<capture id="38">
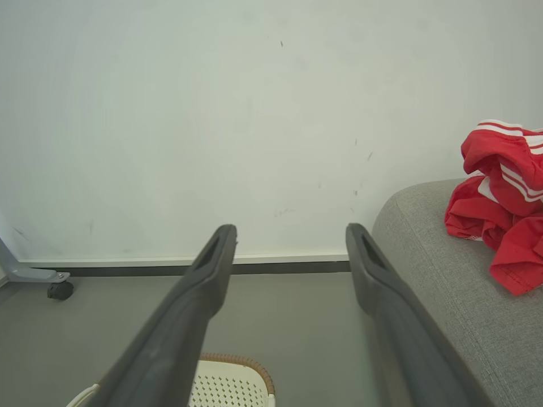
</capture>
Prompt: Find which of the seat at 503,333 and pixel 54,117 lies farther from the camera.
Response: Pixel 54,117

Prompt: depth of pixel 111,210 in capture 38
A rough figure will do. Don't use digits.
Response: Thirty-one inches

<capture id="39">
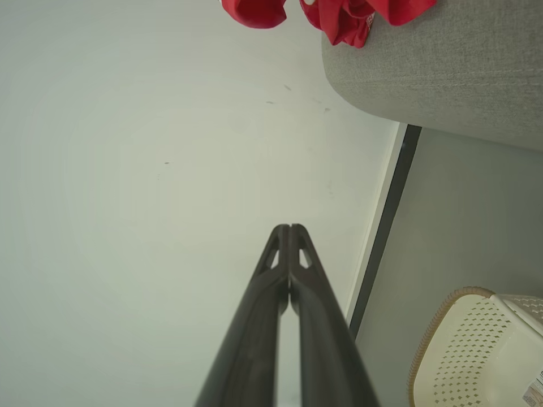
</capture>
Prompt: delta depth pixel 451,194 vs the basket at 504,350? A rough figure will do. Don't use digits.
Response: Six inches

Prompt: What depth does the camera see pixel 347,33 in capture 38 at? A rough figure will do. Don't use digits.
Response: Twenty-one inches

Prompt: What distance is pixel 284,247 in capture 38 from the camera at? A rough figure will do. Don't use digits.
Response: Thirty inches

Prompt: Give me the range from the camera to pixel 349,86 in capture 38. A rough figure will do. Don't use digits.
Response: Twenty-two inches

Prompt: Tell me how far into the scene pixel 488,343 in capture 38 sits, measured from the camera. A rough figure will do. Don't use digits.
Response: Eight inches

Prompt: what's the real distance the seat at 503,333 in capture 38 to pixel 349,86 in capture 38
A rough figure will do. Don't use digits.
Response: Twenty inches

